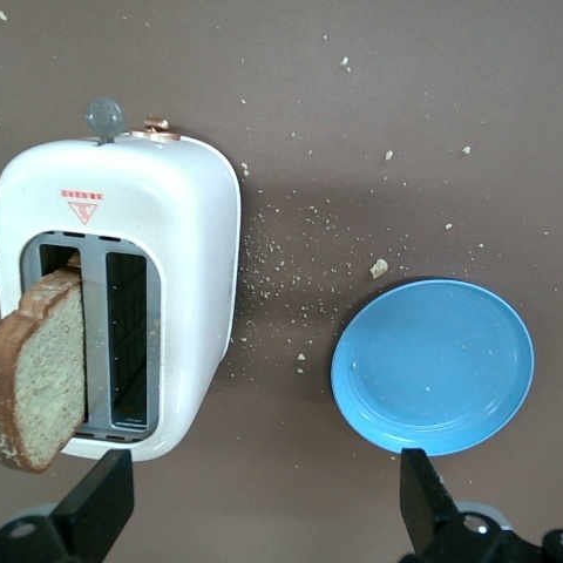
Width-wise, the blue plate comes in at 19.9 cm.
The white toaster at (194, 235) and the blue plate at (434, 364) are 29.8 cm apart.
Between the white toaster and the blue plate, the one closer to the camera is the white toaster.
